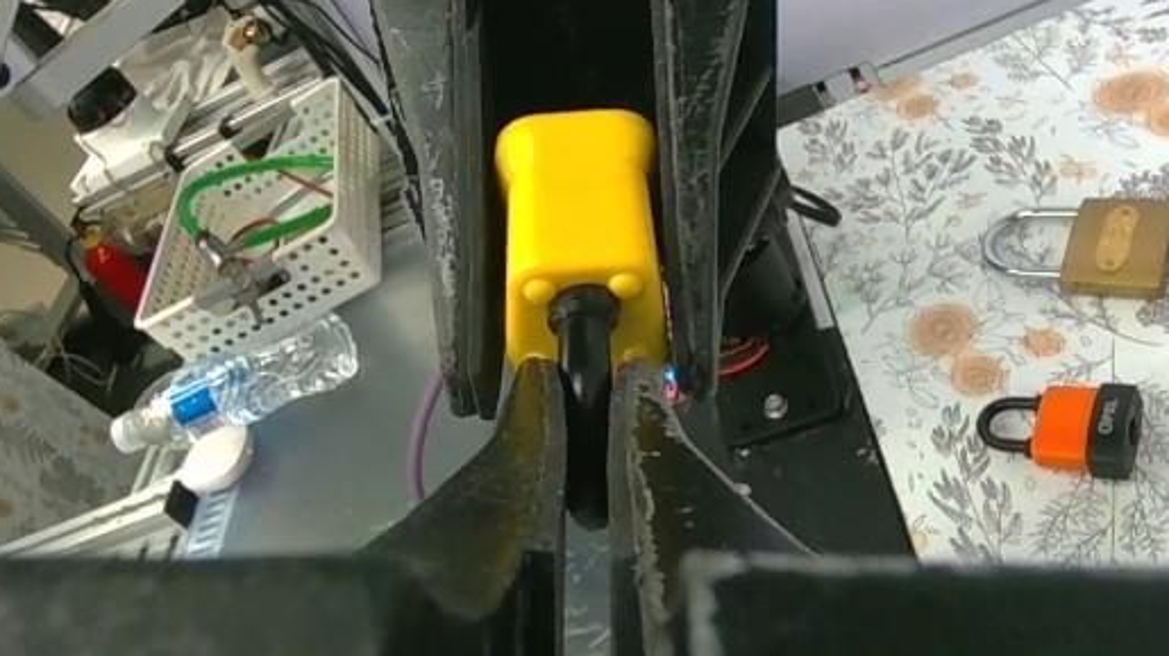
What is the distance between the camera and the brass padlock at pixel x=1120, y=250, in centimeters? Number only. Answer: 52.4
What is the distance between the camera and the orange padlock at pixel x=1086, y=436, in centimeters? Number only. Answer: 45.2
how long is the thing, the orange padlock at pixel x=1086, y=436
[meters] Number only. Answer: 0.075
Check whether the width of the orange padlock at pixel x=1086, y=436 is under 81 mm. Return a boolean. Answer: true
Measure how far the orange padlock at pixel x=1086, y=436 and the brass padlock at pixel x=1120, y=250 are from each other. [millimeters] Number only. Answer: 124
